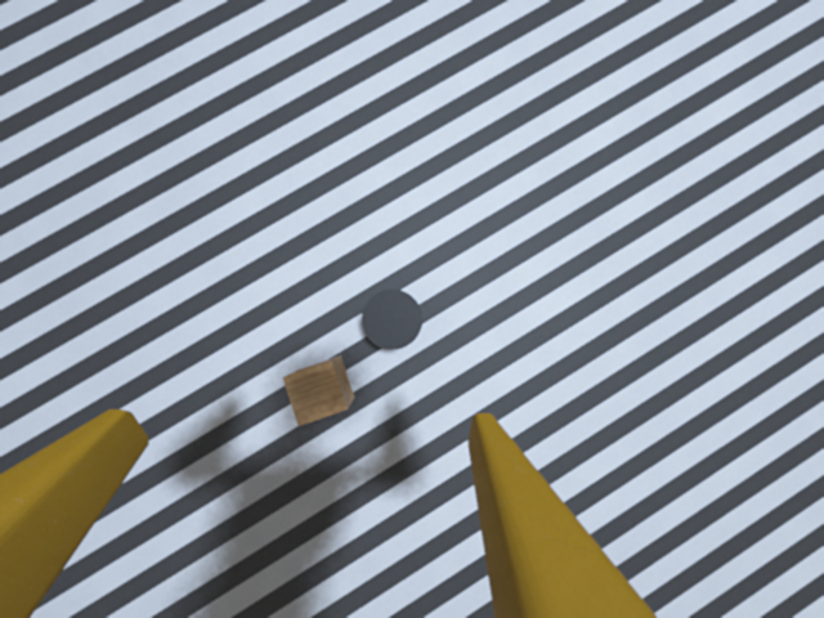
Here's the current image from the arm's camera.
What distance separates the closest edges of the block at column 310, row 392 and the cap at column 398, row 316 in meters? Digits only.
0.025
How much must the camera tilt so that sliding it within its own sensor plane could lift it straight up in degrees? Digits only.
87
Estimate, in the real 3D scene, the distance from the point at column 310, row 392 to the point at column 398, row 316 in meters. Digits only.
0.073
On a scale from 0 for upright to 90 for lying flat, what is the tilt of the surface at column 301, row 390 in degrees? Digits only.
90
